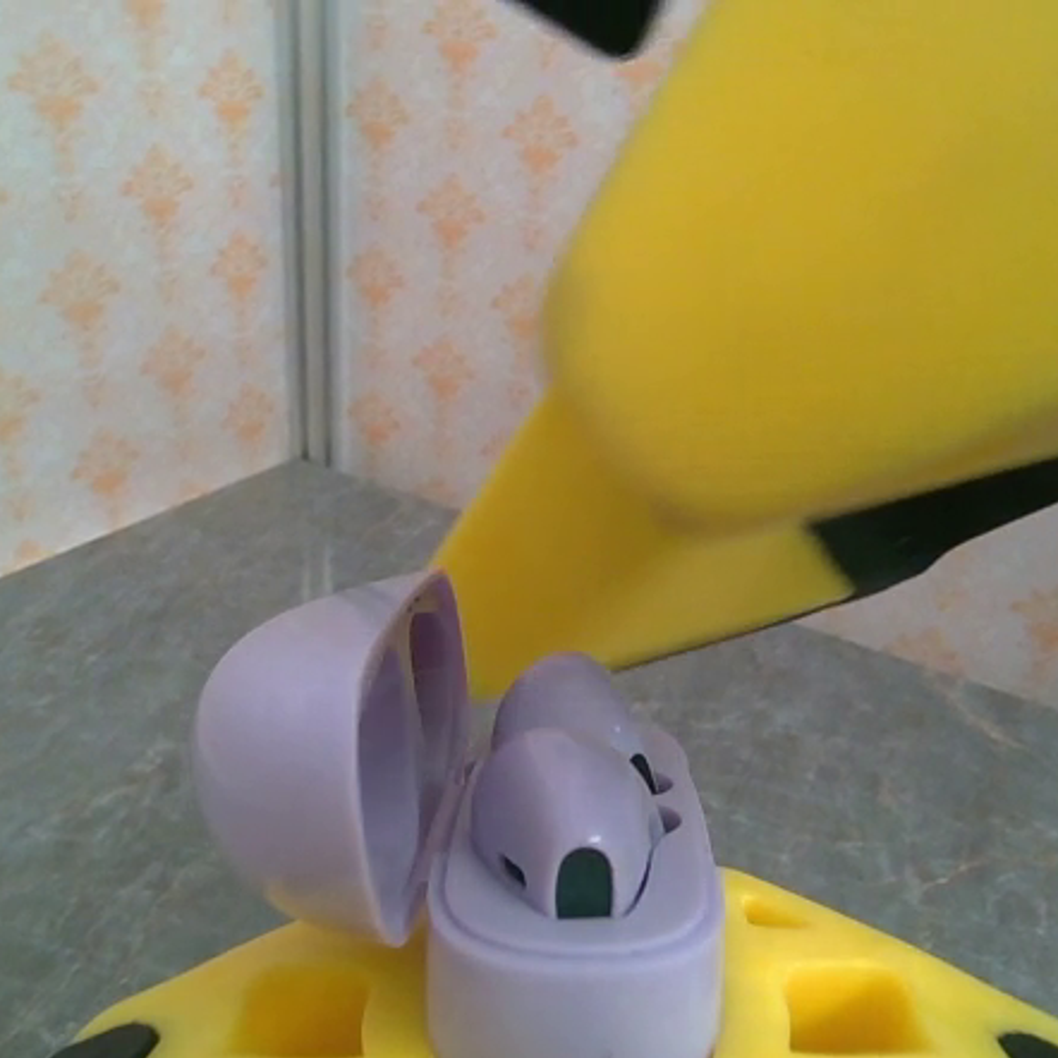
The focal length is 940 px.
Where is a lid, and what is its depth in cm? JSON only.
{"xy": [336, 716], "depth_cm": 5.7}
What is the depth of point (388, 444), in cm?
83.8
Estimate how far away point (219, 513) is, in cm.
71.3
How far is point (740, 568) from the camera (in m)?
0.132
